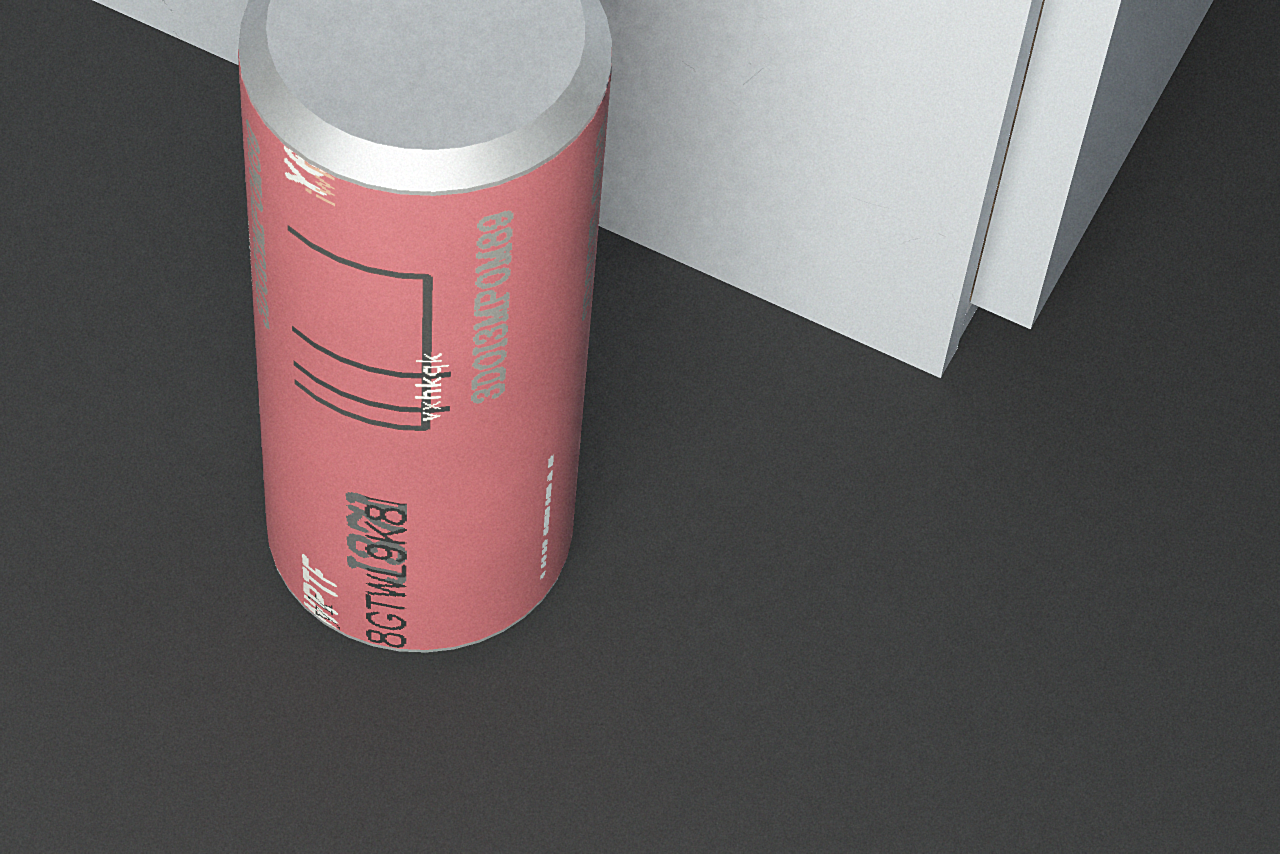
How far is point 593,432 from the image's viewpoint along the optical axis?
1.921 feet

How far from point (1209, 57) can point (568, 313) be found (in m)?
0.203

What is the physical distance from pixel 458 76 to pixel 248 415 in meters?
0.143

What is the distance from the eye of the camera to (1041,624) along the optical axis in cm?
56.9

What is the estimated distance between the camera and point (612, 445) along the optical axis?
0.584 metres

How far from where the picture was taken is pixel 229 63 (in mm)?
628

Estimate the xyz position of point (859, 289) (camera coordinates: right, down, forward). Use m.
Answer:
(0.040, -0.025, 0.588)

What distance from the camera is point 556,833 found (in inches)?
21.26

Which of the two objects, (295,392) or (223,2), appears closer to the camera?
(295,392)

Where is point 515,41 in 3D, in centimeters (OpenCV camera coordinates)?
(-1.8, -5.4, 46.0)

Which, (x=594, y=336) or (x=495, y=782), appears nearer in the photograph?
(x=495, y=782)

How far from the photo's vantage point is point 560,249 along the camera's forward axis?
1.561 ft

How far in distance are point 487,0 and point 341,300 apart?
0.049 metres

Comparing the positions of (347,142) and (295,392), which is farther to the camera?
(295,392)

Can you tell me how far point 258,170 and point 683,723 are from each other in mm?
137

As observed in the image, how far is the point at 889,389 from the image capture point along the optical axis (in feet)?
1.951

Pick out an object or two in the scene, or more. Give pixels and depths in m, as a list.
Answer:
- can (422, 300): 0.470 m

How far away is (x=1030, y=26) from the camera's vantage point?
20.53 inches
